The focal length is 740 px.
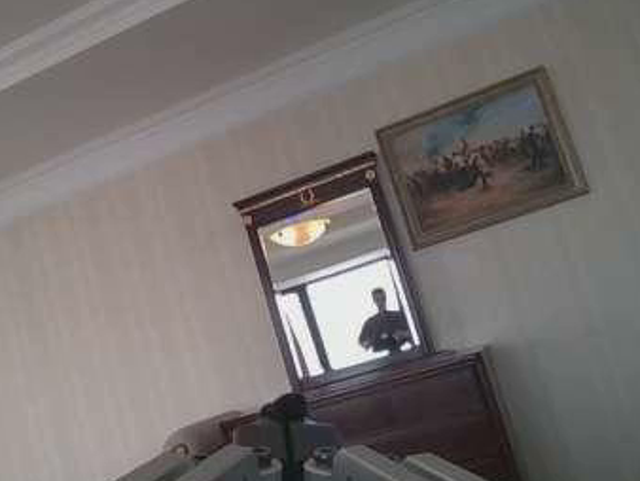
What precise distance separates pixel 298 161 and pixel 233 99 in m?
0.487

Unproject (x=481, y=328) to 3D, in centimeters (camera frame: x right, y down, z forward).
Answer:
(73.2, 40.6, 347.0)

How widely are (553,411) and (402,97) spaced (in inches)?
63.10

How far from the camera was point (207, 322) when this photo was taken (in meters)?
3.815

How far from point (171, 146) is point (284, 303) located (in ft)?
3.455

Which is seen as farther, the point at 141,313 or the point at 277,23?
the point at 141,313

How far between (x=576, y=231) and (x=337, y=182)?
1095 millimetres

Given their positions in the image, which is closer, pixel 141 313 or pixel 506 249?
pixel 506 249

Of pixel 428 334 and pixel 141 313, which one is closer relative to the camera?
pixel 428 334

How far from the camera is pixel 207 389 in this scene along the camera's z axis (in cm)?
379.1

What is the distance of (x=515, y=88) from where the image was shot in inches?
137.37

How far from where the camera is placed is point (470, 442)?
2960 millimetres

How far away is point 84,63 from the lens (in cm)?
310.2

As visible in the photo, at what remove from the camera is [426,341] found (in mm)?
3484

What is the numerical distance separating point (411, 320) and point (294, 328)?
574 mm

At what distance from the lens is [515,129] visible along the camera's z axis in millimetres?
3477

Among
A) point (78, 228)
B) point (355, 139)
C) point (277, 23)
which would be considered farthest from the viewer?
point (78, 228)

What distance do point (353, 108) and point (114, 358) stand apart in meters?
1.830

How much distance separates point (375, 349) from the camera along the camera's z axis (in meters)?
3.554

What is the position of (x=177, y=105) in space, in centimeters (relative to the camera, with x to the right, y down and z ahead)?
(-74.6, -70.2, 382.5)

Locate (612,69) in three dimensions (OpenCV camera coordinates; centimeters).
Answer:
(127.1, -74.8, 340.1)

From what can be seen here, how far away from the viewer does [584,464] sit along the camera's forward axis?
10.900 feet

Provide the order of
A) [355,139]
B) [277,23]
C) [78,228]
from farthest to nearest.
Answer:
[78,228], [355,139], [277,23]
